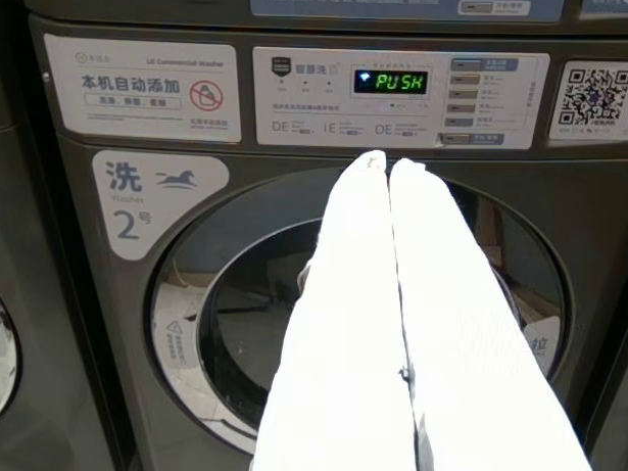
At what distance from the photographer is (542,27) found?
60.2 centimetres

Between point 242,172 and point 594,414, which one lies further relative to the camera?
point 594,414

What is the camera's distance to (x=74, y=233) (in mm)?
879

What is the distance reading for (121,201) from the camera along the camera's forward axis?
0.746 meters

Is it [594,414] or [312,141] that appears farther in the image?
[594,414]

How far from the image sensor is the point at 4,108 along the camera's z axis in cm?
71.9

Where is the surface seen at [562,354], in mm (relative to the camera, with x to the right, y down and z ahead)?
(327, 156, 878)

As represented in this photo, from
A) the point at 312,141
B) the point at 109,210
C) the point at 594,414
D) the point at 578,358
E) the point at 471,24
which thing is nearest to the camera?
the point at 471,24

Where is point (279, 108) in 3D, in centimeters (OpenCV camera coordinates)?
(-3.4, -12.5, 65.9)

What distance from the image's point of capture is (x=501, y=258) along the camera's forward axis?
775 millimetres

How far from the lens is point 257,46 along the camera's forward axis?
61.9 centimetres

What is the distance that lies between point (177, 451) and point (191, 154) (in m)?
0.537

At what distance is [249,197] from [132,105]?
0.156 metres

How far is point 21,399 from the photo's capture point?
0.982 m

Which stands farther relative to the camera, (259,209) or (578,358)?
(578,358)

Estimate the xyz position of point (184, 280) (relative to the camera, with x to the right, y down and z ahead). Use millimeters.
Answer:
(-158, 54, 819)

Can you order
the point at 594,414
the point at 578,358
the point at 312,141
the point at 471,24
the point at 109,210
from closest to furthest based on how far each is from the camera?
the point at 471,24, the point at 312,141, the point at 109,210, the point at 578,358, the point at 594,414

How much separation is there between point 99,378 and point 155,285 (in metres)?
0.273

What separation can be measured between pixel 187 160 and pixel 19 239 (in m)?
0.264

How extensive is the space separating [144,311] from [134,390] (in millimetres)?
168

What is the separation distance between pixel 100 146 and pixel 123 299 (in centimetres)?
22.4

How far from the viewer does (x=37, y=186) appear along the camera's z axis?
79.0 cm

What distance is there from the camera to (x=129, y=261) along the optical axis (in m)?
0.800
